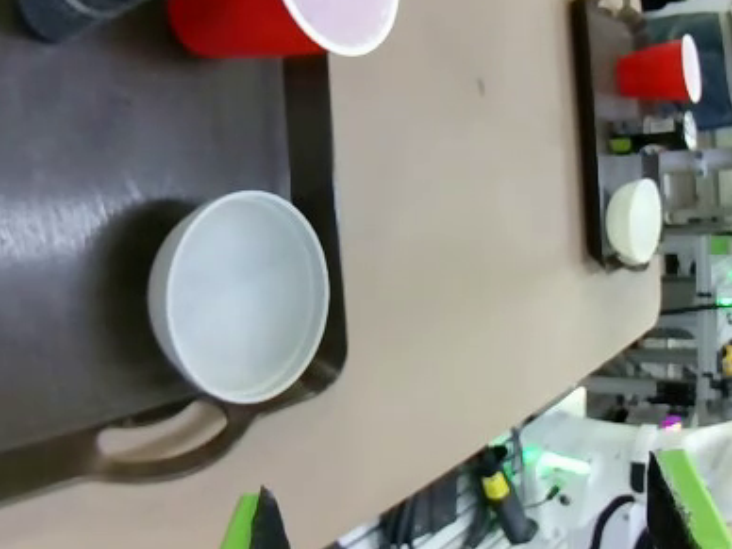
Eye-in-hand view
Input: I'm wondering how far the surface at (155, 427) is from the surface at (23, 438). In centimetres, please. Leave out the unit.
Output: 9.1
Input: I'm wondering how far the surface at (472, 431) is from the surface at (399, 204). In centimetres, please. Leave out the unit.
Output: 25.2
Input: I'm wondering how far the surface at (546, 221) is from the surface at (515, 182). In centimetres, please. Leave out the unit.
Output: 9.5
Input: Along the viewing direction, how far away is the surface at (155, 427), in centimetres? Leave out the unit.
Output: 40.0
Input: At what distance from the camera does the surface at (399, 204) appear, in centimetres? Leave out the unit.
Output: 58.1
